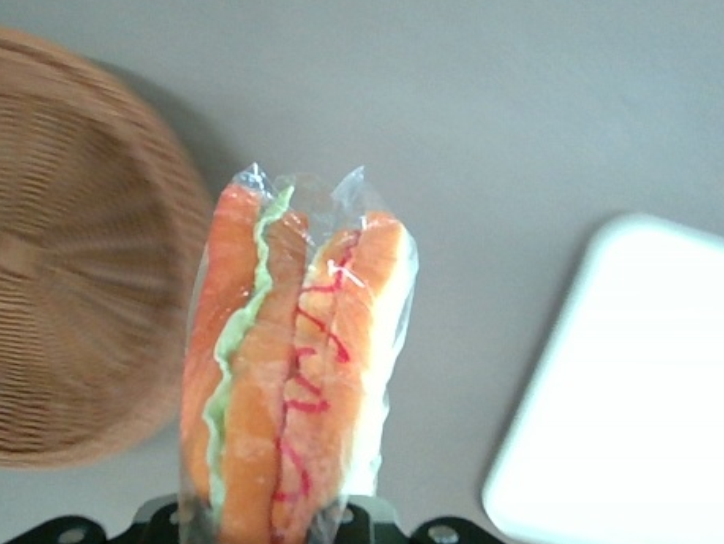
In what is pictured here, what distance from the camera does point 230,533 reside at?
110 millimetres

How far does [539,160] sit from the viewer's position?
0.422 meters

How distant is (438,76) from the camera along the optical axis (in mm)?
404

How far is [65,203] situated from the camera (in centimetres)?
40.3

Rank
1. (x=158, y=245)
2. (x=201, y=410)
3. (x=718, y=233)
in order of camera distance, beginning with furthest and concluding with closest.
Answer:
(x=718, y=233), (x=158, y=245), (x=201, y=410)

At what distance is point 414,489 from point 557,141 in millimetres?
286

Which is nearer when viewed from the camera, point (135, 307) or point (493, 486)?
point (135, 307)

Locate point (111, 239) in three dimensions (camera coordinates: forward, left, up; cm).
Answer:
(41.2, 17.3, 2.2)

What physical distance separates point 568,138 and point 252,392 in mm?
358

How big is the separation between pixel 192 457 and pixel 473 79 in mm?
345

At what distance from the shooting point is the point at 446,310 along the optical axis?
451 mm

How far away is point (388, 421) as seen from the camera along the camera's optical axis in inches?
18.70

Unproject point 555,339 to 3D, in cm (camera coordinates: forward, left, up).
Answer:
(45.8, -14.1, -4.9)

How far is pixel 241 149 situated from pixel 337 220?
11.53 inches

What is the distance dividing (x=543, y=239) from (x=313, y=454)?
35.3 centimetres

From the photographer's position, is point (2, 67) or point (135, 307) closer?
point (2, 67)

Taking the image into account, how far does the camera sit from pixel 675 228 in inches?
17.28

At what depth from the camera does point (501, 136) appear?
0.417 meters

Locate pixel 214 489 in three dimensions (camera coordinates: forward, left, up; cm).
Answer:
(11.4, 2.8, -4.1)

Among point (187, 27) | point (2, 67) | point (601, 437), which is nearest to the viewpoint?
point (2, 67)

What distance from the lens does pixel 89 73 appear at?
0.342 meters

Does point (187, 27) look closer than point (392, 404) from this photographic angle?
Yes

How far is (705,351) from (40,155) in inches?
19.34
